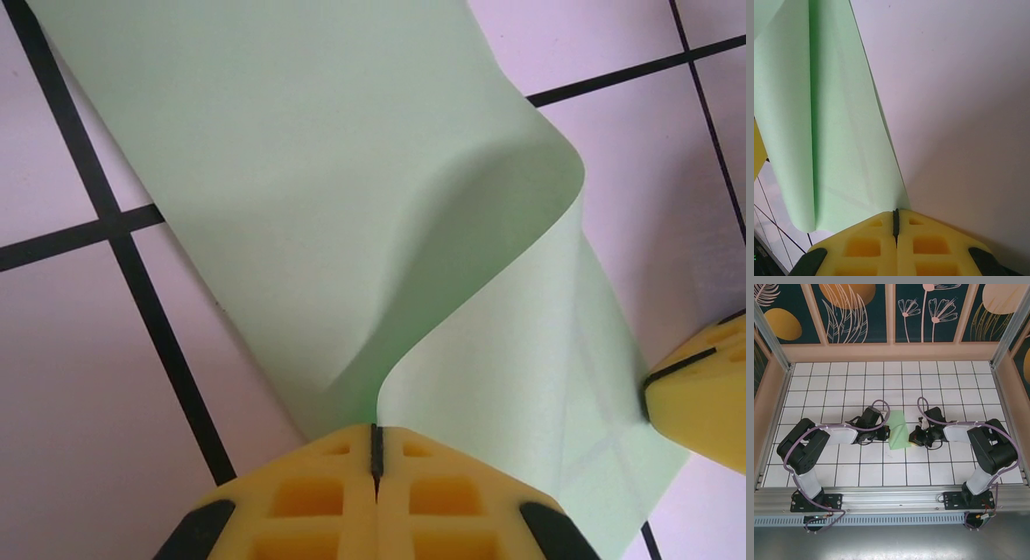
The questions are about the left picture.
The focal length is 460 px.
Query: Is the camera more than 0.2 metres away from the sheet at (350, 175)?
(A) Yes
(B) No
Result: (B) No
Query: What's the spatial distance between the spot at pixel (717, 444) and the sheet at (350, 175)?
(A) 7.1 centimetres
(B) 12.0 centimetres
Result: (B) 12.0 centimetres
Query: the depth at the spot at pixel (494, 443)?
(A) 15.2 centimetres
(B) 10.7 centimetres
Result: (B) 10.7 centimetres
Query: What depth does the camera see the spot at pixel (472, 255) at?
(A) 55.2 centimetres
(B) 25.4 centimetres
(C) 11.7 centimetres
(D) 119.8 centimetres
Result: (C) 11.7 centimetres
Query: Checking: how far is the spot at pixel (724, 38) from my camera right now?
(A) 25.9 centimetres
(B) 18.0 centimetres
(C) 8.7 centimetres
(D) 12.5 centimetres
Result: (B) 18.0 centimetres
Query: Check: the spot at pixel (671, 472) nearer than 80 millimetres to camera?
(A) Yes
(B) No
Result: (B) No
